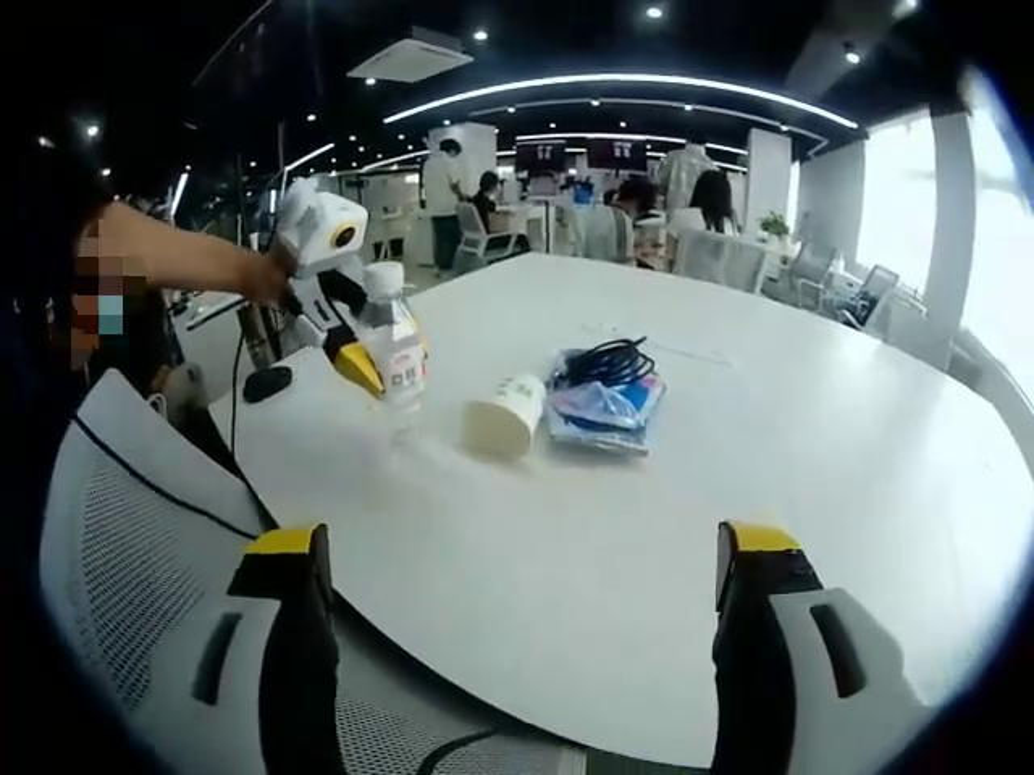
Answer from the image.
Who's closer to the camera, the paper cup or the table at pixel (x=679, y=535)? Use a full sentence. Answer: Of the paper cup and the table, the camera is closer to the table.
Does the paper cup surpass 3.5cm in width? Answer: Yes.
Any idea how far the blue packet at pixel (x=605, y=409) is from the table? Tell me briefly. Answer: The blue packet and the table are 15.8cm apart.
